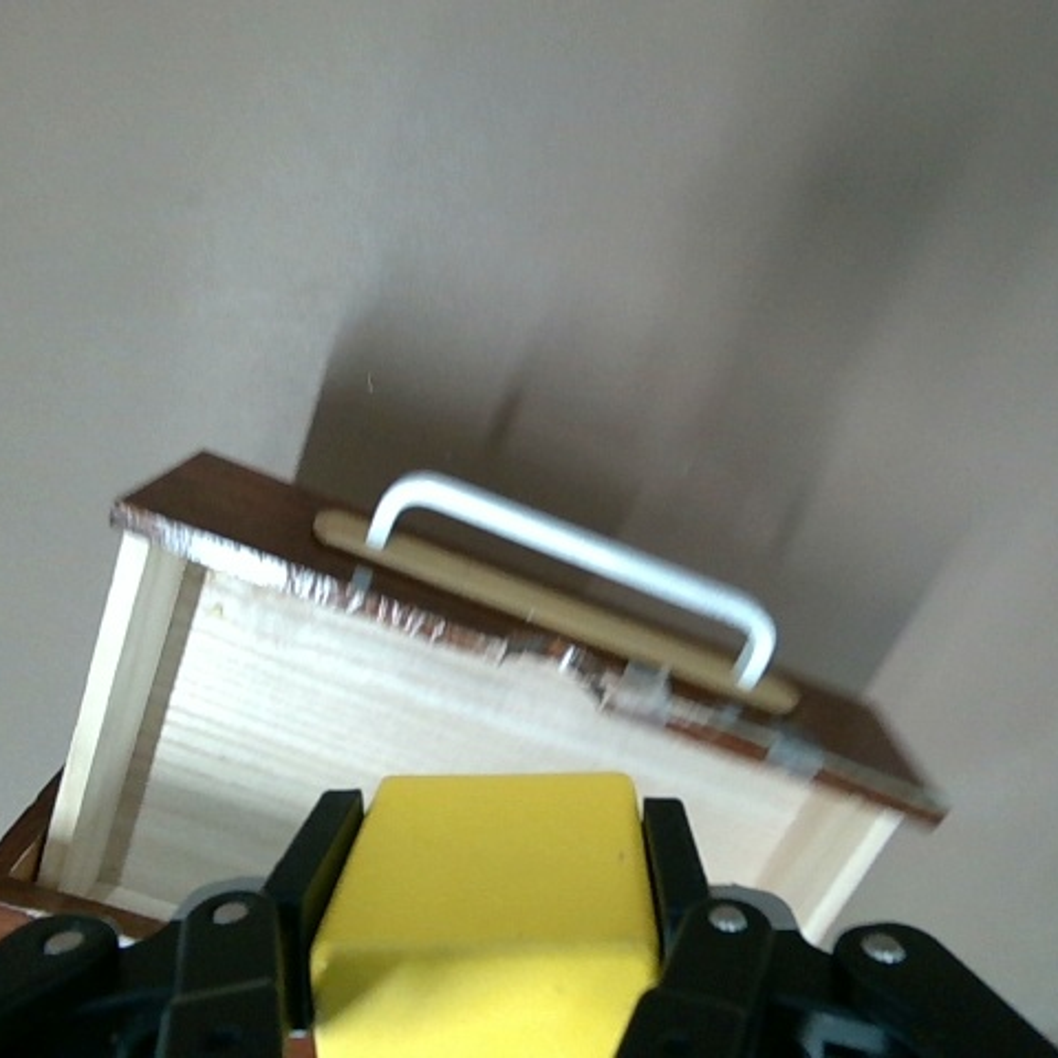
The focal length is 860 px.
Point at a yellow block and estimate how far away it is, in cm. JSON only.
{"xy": [492, 915], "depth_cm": 12.2}
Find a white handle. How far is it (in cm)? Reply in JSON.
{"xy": [536, 530], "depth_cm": 32.4}
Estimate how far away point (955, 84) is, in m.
0.387
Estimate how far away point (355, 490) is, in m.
0.473
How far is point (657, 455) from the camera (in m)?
0.460
